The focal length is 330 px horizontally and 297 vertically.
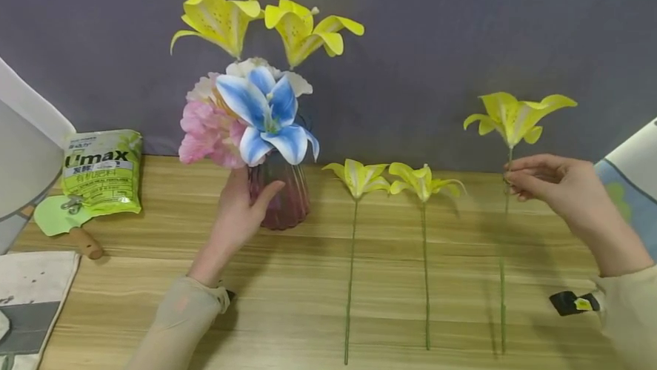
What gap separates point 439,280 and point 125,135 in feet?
2.04

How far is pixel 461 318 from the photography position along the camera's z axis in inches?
18.92

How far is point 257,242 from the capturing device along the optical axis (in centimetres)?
54.0

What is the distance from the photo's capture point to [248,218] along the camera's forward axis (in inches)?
16.54

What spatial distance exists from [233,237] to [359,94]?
1.01 meters

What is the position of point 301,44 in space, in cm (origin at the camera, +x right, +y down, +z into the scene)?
(-3.0, -17.0, 37.6)

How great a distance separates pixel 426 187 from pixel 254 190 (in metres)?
0.28

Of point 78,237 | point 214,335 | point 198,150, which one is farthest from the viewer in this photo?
point 78,237

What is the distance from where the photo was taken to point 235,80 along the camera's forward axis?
315 millimetres

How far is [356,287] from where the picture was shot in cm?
49.9

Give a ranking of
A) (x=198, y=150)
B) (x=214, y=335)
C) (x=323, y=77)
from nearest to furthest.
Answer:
1. (x=198, y=150)
2. (x=214, y=335)
3. (x=323, y=77)

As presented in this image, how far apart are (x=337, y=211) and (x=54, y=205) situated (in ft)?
1.58

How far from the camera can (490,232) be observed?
1.927ft

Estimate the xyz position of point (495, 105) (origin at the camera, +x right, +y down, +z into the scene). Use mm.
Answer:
(220, -115, 462)

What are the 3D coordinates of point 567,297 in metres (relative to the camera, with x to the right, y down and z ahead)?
(0.281, 0.148, 0.401)

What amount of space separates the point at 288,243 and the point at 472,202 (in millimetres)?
349

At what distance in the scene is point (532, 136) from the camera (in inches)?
20.04

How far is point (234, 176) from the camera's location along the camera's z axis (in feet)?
1.44

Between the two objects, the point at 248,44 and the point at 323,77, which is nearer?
the point at 248,44

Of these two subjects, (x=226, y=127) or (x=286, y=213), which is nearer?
(x=226, y=127)

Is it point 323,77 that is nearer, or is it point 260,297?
point 260,297

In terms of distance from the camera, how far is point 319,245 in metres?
0.54

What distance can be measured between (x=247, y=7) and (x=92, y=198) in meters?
0.43
